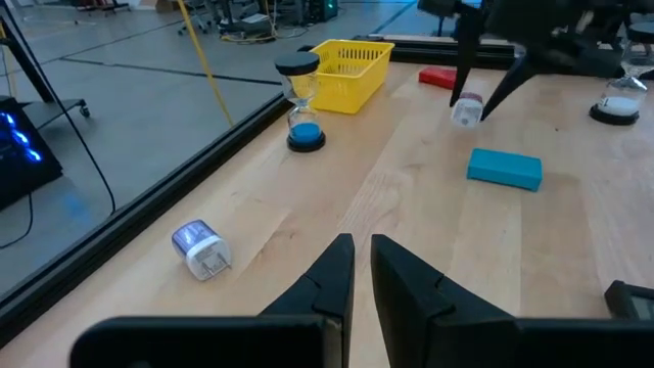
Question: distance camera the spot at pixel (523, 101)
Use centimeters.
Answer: 43.8 centimeters

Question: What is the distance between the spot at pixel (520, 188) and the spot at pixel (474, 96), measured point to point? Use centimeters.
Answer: 11.5 centimeters

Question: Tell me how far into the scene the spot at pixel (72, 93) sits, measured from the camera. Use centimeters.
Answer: 295.9 centimeters

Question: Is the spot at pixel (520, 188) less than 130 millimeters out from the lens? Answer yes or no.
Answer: No

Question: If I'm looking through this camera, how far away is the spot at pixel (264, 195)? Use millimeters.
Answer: 321 millimeters

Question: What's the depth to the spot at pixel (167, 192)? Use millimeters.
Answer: 311 millimeters

